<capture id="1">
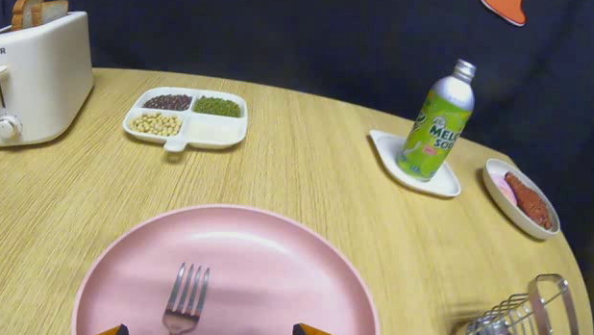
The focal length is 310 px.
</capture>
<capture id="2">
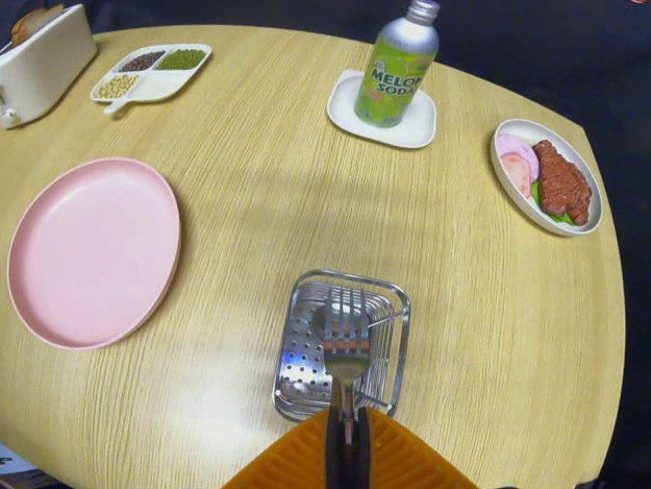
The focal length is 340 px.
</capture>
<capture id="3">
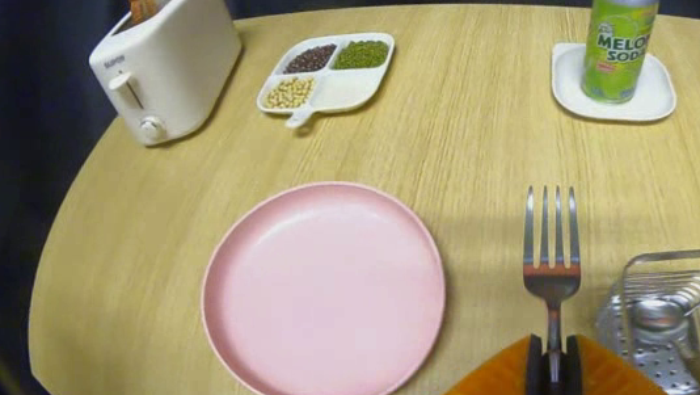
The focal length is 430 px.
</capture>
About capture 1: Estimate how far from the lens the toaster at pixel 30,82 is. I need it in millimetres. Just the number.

214

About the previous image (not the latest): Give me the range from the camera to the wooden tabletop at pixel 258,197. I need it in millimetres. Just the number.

331

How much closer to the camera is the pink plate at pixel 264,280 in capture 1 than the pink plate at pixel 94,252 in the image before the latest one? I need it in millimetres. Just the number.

56

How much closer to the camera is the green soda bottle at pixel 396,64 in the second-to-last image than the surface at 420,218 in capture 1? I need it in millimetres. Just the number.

90

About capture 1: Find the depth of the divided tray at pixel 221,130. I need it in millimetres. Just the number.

377

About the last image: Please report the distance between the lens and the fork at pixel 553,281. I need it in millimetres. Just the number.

153

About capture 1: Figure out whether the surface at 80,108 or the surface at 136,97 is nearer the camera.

surface at 80,108

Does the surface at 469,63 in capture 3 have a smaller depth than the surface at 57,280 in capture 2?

no

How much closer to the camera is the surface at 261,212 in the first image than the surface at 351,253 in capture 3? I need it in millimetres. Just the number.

89

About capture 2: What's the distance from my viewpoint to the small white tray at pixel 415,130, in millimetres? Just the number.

391

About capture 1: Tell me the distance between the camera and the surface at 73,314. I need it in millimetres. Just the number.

130

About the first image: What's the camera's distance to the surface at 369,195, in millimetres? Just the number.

370

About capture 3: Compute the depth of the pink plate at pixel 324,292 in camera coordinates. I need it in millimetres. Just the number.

327

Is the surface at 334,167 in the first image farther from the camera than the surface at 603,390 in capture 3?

yes

